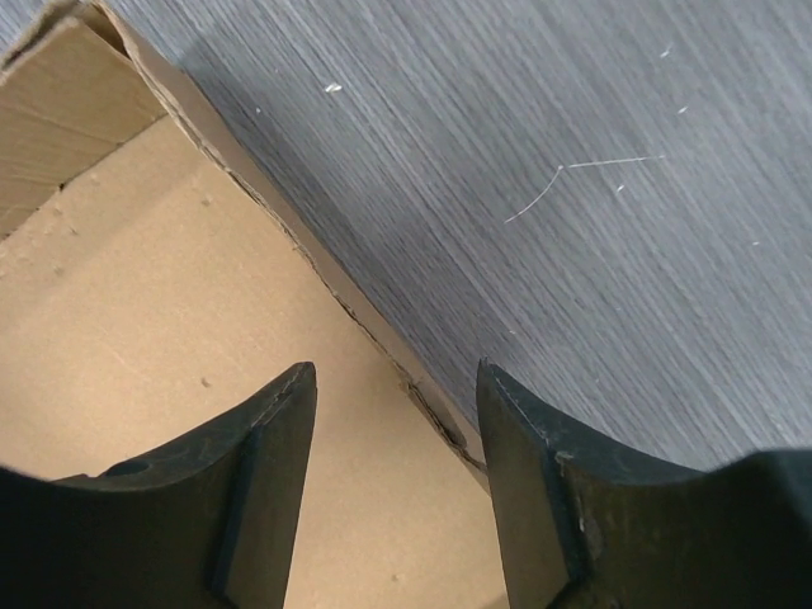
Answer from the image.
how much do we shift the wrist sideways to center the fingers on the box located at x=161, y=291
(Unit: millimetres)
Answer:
left by 88 mm
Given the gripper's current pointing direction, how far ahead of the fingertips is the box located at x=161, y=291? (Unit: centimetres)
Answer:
4.4 cm
